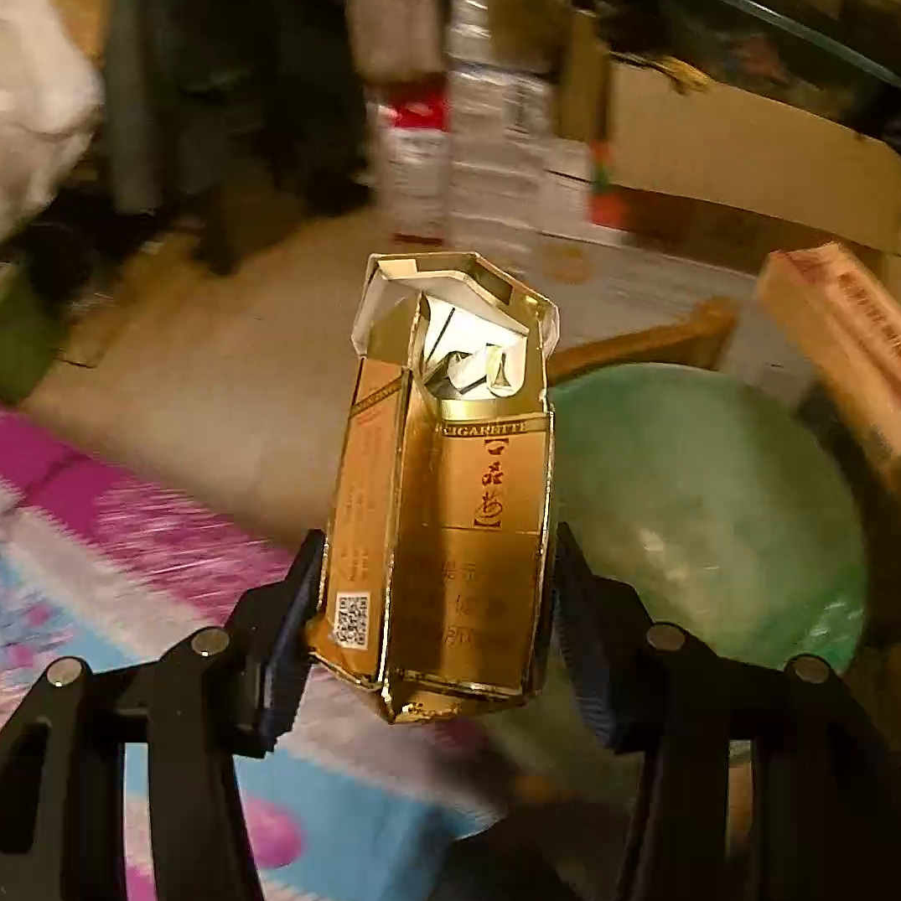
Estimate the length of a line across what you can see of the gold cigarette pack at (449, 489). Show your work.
True size ≈ 4.3 cm
Opposite edges: (338, 474), (551, 504)
Apparent size = √((551 − 338)² + (504 − 474)²) = 215 px
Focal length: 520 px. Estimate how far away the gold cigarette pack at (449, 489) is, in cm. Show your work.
Distance = focal length × true size ÷ apparent size = 520 × 4.3 ÷ 215 = 10.4 cm
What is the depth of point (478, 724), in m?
0.238
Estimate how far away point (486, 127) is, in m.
0.772
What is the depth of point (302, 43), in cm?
78.9
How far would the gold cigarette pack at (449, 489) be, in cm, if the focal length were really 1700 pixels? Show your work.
Distance = focal length × true size ÷ apparent size = 1700 × 4.3 ÷ 215 = 34.0 cm
